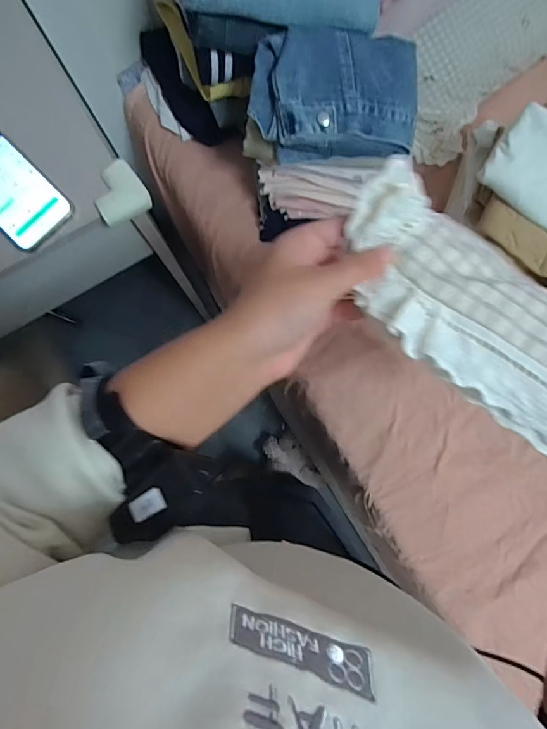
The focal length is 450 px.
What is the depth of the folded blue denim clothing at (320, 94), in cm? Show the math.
Edges: (250, 92), (418, 92)
Physical size ≈ 23.7 cm
Size in pixels = 418 − 250 = 168 px
Depth = focal length × physical size / size in pixels = 450 × 23.7 / 168 = 63.5 cm
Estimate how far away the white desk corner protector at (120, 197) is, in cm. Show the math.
Edges: (106, 167), (133, 219)
Physical size ≈ 6.7 cm
Size in pixels = √((133 − 106)² + (219 − 167)²) = 59 px
Depth = focal length × physical size / size in pixels = 450 × 6.7 / 59 = 51.1 cm
